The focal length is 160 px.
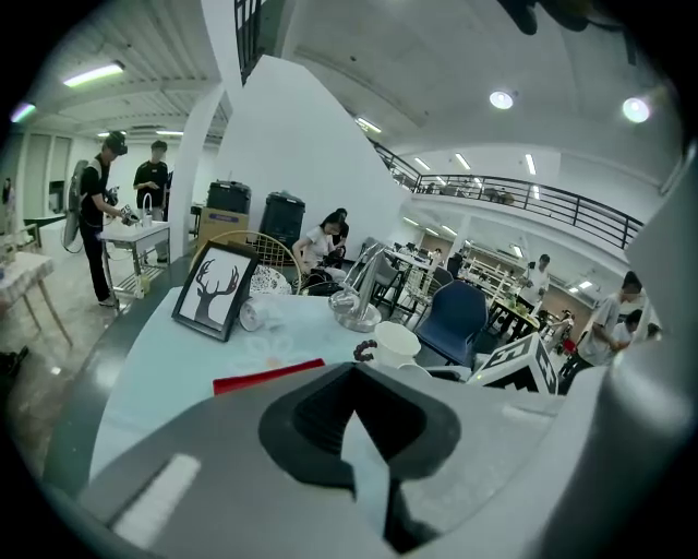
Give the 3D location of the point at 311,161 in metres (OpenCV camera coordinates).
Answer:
(-0.665, -2.042, 2.390)

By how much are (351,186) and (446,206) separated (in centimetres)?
269.3

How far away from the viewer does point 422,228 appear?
5125mm

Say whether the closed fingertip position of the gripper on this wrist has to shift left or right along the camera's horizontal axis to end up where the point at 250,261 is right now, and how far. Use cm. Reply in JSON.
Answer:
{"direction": "left", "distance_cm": 23.4}

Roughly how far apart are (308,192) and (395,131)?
159.39 inches

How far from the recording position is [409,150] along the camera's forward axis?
4211 mm

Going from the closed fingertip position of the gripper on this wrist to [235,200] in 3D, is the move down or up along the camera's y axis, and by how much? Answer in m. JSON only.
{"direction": "up", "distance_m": 1.114}

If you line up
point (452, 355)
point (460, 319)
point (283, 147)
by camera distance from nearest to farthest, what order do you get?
point (452, 355) → point (460, 319) → point (283, 147)

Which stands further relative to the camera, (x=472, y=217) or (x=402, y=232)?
(x=402, y=232)

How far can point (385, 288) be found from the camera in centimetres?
184.9

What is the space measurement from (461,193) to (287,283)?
201.46 inches

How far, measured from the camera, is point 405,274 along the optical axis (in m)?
1.85

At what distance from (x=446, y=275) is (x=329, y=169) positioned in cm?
258.5

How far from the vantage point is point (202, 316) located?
27.1 centimetres

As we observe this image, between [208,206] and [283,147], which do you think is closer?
[208,206]

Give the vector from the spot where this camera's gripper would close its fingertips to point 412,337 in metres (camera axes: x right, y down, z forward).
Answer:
(0.135, 0.077, 0.245)

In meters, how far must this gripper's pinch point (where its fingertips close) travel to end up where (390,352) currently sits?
0.22

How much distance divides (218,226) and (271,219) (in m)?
0.69

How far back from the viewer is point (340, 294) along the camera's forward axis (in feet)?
1.29

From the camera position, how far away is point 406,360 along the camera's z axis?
0.30m

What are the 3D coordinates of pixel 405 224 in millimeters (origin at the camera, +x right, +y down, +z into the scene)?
(1708, -1789, 4867)

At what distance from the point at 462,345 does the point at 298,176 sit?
122.86 inches

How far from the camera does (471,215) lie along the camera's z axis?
3.31 m

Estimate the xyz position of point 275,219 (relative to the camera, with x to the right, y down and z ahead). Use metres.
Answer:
(-1.041, -0.851, 2.087)

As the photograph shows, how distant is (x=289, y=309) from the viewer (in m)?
0.45

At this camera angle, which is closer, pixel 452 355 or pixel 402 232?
pixel 452 355

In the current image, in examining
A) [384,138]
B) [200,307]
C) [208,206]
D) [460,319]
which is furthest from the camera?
[384,138]
